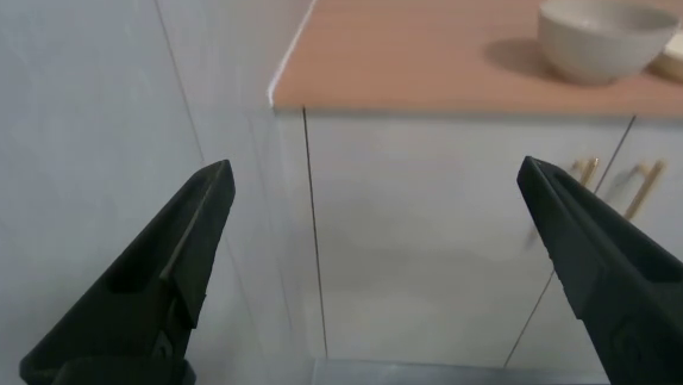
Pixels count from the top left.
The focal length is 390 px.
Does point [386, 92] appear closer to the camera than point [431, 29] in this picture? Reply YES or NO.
YES

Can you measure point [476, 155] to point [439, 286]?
The distance is about 25 centimeters.

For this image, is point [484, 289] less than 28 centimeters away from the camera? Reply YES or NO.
NO

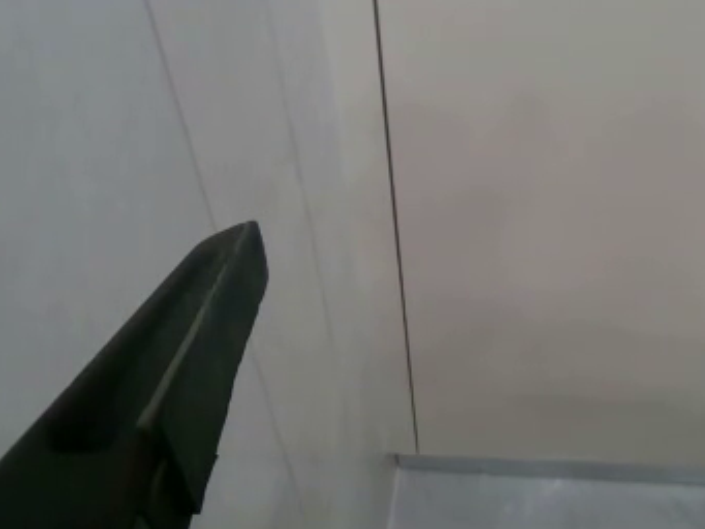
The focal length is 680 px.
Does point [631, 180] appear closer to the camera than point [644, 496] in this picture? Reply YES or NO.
YES

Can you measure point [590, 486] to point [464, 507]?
The distance is about 16 centimeters.

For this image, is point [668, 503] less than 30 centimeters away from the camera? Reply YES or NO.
NO

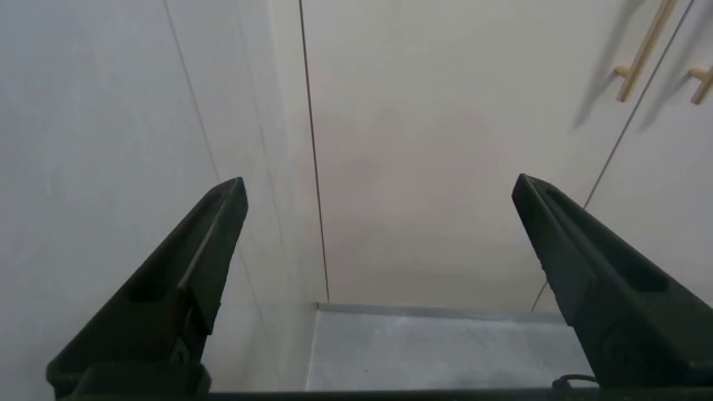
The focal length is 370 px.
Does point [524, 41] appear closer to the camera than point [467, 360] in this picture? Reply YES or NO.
YES

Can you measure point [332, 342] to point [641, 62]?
The distance is about 70 centimeters.

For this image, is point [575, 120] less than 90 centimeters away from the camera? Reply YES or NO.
YES

